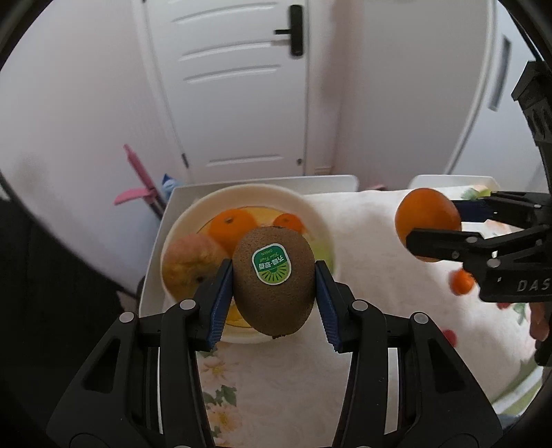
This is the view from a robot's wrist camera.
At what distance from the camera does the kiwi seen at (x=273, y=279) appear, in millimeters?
95 mm
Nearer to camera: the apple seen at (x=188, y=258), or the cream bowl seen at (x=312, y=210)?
the apple
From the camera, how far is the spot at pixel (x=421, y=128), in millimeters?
432 mm
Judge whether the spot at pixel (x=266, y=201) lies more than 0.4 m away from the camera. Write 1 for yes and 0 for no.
0
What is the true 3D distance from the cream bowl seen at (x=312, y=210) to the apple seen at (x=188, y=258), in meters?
0.153 m
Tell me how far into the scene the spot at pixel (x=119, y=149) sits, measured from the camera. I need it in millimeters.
647 mm
